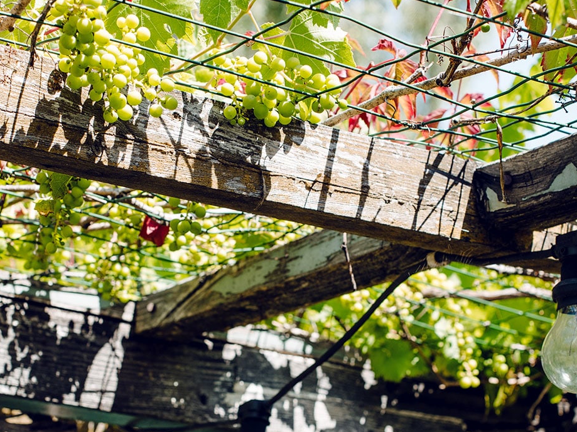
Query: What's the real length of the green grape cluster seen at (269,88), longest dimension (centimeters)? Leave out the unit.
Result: 13.6
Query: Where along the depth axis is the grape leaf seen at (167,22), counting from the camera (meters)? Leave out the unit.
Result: 1.155
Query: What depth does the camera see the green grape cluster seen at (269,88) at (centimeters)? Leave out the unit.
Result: 114.5
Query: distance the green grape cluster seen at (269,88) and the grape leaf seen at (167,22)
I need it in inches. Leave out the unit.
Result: 4.3
